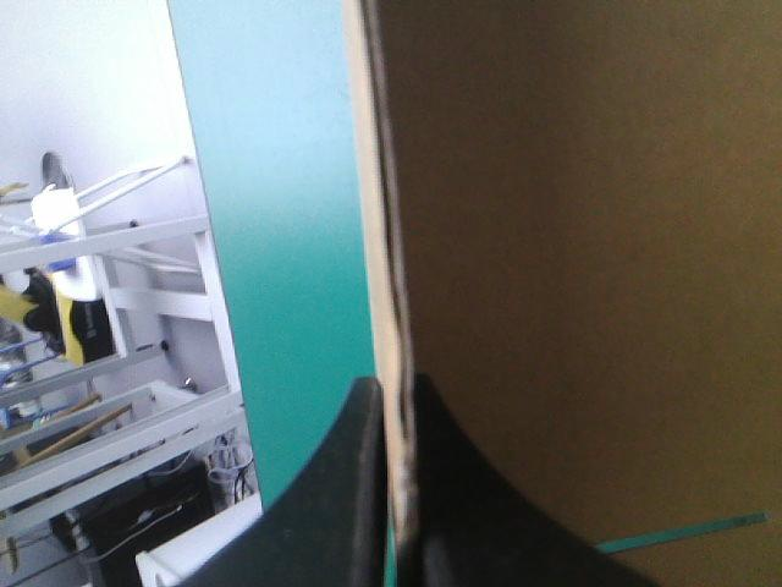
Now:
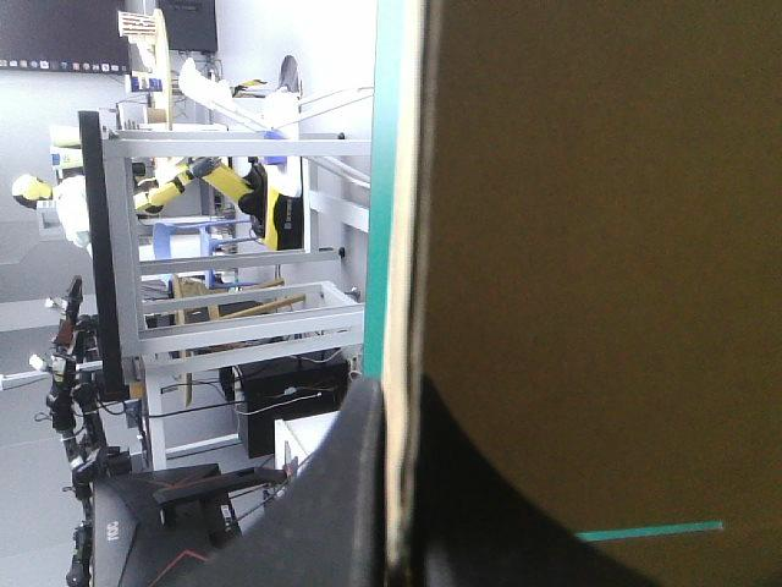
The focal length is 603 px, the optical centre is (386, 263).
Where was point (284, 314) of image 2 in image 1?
[114, 434]
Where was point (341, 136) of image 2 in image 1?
[133, 224]
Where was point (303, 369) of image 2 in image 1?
[154, 487]
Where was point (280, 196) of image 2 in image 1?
[74, 303]
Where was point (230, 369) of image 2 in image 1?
[63, 516]
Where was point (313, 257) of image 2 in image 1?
[131, 360]
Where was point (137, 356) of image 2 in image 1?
out of view
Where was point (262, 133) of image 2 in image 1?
[37, 239]
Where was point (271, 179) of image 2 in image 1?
[60, 287]
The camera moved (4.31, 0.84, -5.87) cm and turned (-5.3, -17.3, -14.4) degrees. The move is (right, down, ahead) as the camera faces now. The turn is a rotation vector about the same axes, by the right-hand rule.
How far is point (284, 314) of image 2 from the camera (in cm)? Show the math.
Same point in image 1: (114, 434)
Lens distortion: small
Corrected for the turn = (114, 434) rotated by (5.3, 17.3, 14.4) degrees = (290, 320)
Shift in x = 290 − 284 = 6 px, too small to triangulate
Depth ≈ 196.8 cm
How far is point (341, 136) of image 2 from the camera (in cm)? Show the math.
Same point in image 1: (133, 224)
Lens distortion: small
Corrected for the turn = (133, 224) rotated by (5.3, 17.3, 14.4) degrees = (348, 136)
Shift in x = 348 − 341 = 7 px, too small to triangulate
Depth ≈ 276.4 cm
